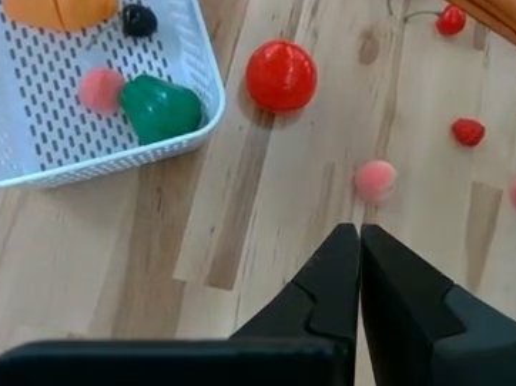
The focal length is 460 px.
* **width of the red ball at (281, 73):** 5 centimeters.
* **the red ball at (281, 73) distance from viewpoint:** 34 centimeters.
